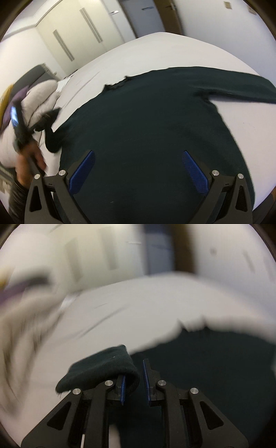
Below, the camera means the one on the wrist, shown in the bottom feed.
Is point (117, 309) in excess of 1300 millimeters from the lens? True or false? False
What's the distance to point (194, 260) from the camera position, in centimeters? Depth: 170.1 centimeters.
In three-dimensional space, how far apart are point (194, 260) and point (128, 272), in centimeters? Looks like 155.8 centimeters.
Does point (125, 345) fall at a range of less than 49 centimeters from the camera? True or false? True
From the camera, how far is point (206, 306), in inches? That's 16.8 inches.
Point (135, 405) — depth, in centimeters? Around 17.4 centimeters.
